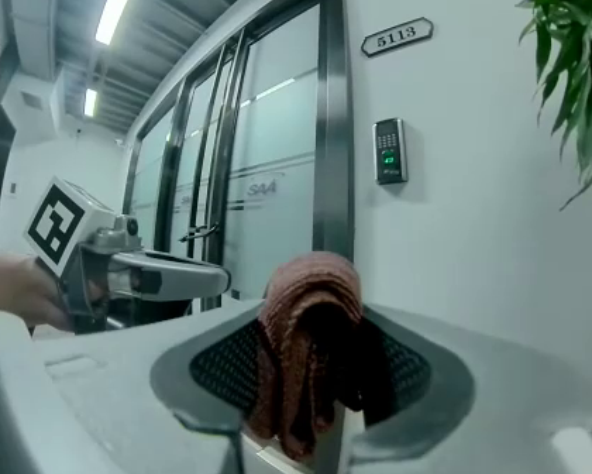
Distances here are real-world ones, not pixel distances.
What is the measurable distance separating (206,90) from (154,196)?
4.256 ft

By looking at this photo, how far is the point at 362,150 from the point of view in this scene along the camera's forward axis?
0.60 metres

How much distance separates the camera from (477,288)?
0.41m

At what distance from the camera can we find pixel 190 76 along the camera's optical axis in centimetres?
164.1

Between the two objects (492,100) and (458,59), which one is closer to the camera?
(492,100)

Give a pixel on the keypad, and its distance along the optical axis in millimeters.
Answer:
(388, 151), 513 millimeters

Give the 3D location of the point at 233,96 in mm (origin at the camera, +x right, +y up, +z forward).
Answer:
(-409, 850, 1119)

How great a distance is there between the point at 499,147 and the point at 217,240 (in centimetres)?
122.5

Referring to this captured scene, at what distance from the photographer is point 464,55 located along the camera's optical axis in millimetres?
368

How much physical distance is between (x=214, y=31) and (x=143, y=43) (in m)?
1.26

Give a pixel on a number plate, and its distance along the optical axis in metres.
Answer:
(398,38), 0.484 metres

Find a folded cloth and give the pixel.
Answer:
[307,330]

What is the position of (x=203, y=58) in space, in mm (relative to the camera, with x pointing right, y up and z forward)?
(-888, 1566, 1446)

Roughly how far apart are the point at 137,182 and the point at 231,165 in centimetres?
273.2

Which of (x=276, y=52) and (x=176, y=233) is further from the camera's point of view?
(x=176, y=233)

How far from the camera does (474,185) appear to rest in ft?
1.33

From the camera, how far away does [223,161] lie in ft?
3.65

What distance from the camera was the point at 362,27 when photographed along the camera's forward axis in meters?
0.57

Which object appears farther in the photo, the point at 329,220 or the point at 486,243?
the point at 329,220

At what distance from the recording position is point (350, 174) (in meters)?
0.60
